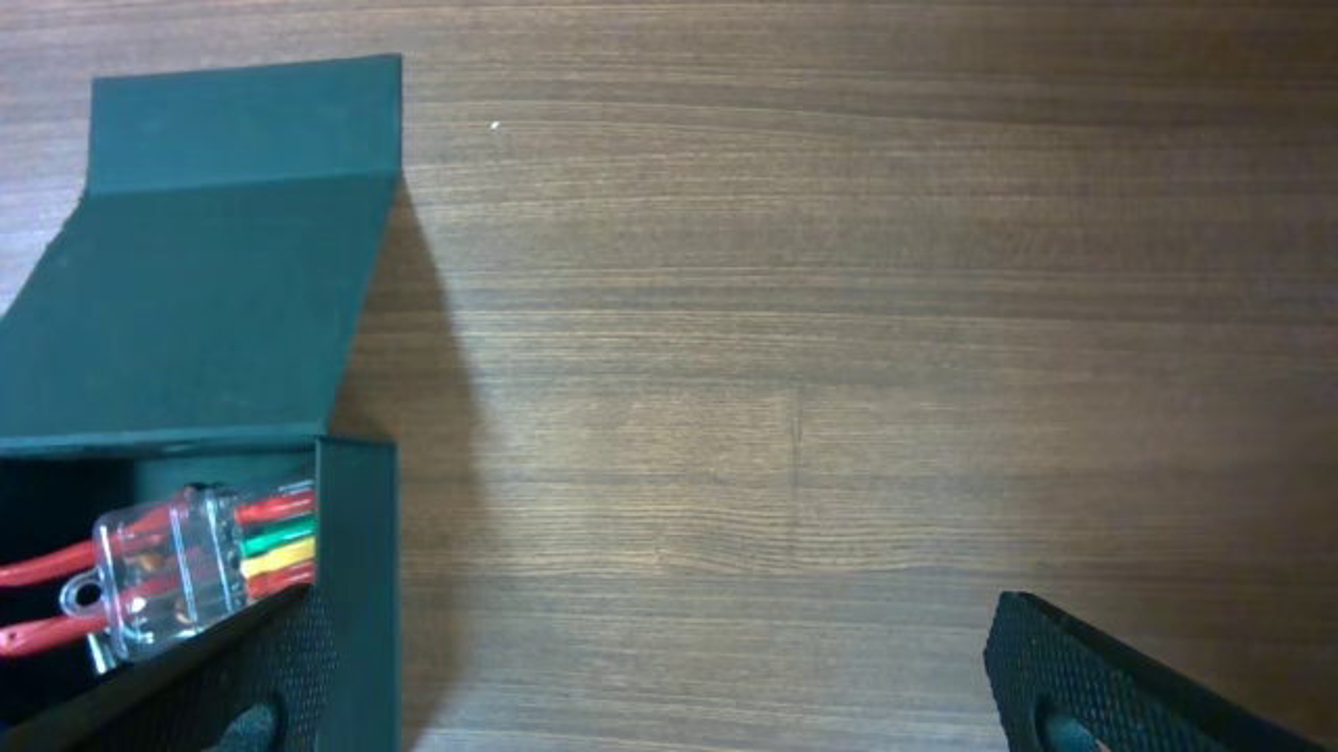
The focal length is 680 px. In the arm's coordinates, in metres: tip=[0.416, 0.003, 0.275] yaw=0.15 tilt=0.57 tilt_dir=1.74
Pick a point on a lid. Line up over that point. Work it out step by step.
Lid: pixel (178, 324)
Spot straight below the gripper: (669, 511)
Gap right in the picture ≈ -0.259 m
Gap up in the picture ≈ 0.096 m
Picture right, in the arm's axes = (cos(yaw), sin(yaw)) = (cos(0.15), sin(0.15)) = (0.989, 0.149)
Picture up, in the arm's axes = (-sin(yaw), cos(yaw)) = (-0.149, 0.989)
Move = gap right × picture right + gap up × picture up = -0.259 × (0.989, 0.149) + 0.096 × (-0.149, 0.989) = (-0.270, 0.056) m
New position = tip + move = (0.416, 0.003) + (-0.270, 0.056) = (0.146, 0.059) m
Distance to move = √((-0.270)² + 0.056²) = 0.276 m
Lined up before moving (within 0.02 m)? 0.276 ≥ 0.02, so no
